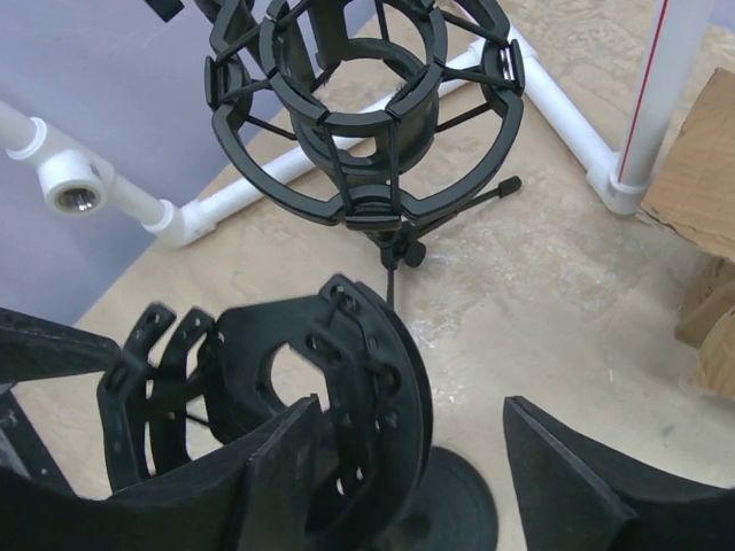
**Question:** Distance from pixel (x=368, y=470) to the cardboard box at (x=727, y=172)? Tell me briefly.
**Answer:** About 25.2 cm, straight-line.

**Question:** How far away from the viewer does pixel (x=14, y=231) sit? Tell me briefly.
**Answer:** 48.4 cm from the camera.

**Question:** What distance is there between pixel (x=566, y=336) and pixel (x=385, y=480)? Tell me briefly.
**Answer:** roughly 27.5 cm

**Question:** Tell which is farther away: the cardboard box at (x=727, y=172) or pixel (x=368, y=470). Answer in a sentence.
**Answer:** It would be the cardboard box at (x=727, y=172).

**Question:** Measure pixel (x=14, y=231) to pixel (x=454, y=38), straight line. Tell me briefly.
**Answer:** Roughly 45.9 cm in a straight line.

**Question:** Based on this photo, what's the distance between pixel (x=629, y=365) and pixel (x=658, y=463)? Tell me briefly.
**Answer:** 7.0 cm

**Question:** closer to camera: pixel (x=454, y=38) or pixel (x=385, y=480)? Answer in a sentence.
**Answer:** It's pixel (x=385, y=480).

